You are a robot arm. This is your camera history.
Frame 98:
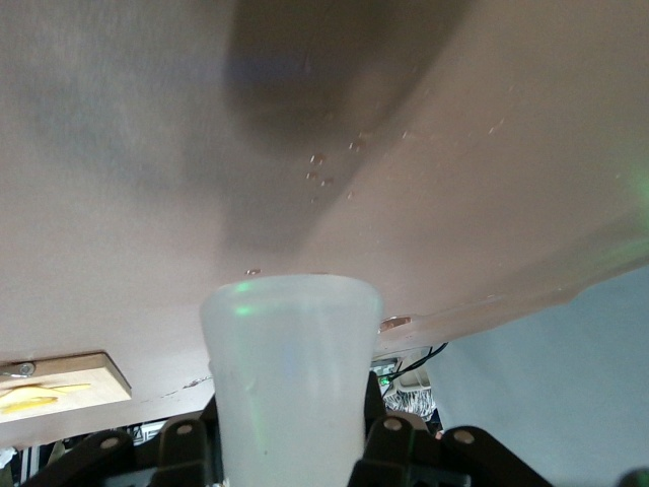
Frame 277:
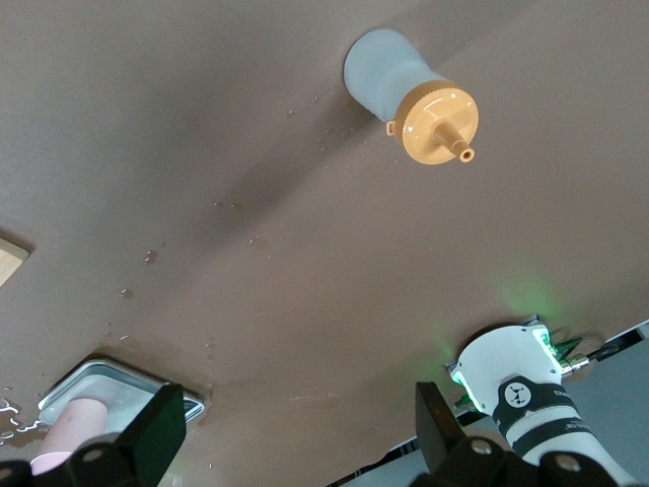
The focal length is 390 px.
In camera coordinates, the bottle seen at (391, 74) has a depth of 29.7 cm.
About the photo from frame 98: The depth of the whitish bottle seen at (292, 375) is 11.8 cm.
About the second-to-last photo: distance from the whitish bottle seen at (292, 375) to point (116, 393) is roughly 59.0 cm
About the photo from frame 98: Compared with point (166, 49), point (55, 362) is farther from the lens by 28.5 cm.
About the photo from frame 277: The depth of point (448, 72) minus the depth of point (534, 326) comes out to -26.5 cm.
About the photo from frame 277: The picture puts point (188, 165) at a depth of 41.0 cm.
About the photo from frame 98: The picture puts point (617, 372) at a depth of 126.1 cm.
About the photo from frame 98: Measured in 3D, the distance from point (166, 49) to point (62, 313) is 25.5 cm.
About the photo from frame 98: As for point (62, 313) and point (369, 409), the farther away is point (62, 313).
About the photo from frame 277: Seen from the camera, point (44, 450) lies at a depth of 48.9 cm.
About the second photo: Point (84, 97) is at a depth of 35.4 cm.
